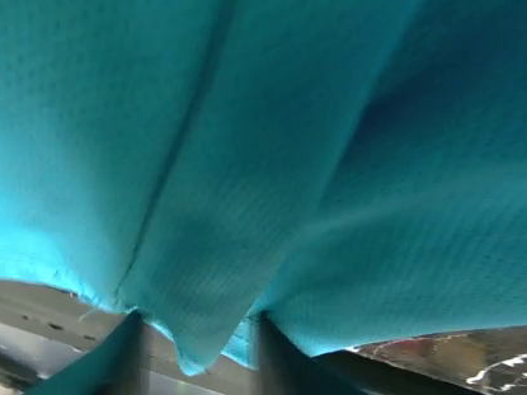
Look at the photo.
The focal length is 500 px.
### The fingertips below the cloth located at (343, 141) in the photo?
yes

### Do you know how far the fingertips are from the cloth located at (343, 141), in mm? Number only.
95

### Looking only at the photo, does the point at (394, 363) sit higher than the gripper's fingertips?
no

